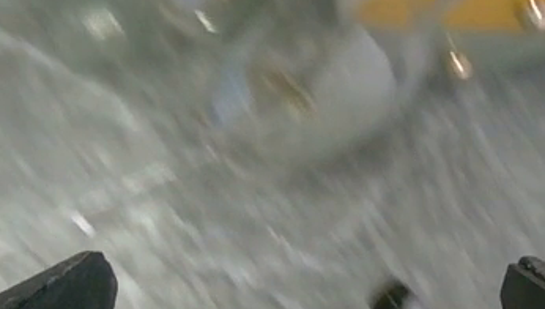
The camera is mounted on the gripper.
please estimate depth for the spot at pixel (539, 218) 22.1 inches.
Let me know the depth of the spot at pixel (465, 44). 18.7 inches.
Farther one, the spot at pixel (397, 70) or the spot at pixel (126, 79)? The spot at pixel (126, 79).
